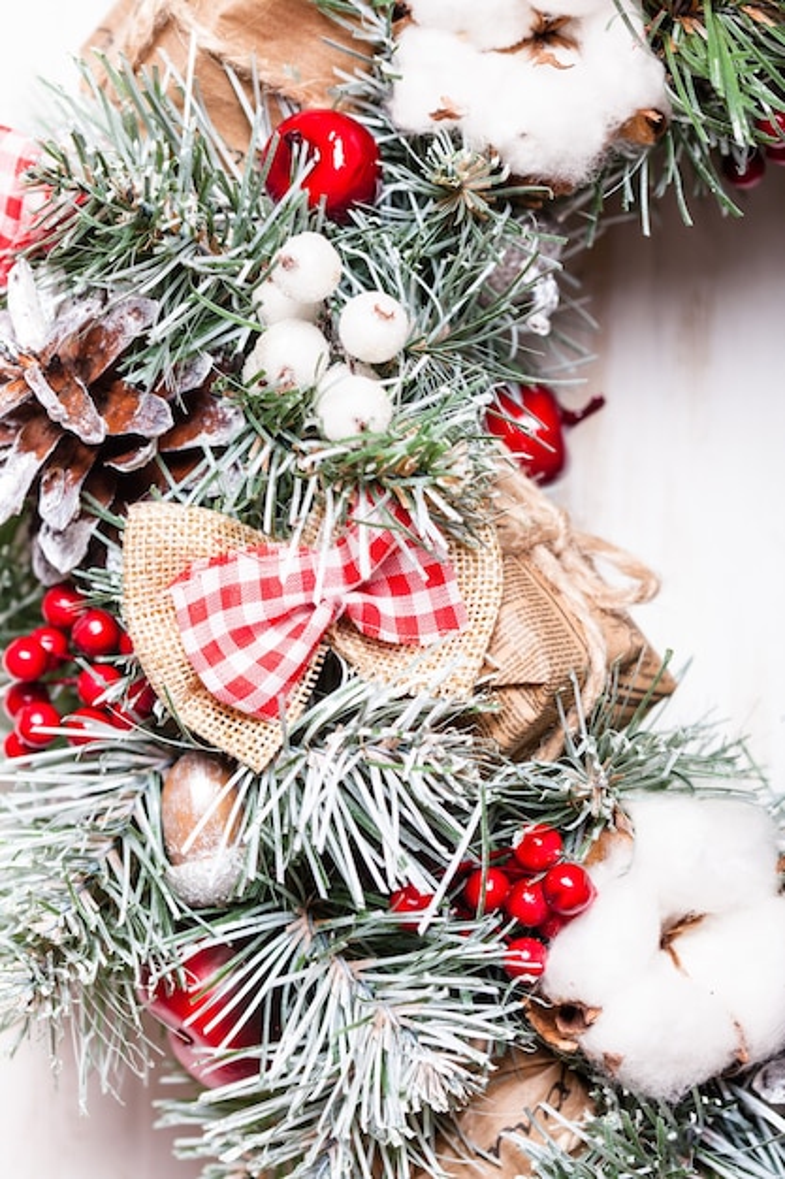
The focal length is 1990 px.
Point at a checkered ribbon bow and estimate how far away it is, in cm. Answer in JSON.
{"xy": [298, 607], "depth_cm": 50.9}
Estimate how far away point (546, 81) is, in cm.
52.2
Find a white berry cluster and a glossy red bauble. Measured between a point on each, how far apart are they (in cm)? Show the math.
White berry cluster: at (313, 347), depth ~ 50.7 cm
Glossy red bauble: at (206, 1017), depth ~ 52.5 cm
Offset across the image ~ 17.7 cm
Depth offset = 52.5 - 50.7 = 1.8 cm
Total distance = sqrt(offset across the image**2 + depth offset**2) = sqrt(17.7**2 + 1.8**2) = 17.8 cm
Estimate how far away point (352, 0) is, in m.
0.535
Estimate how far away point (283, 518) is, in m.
0.524
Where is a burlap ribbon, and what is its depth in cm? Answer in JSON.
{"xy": [371, 658], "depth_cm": 51.9}
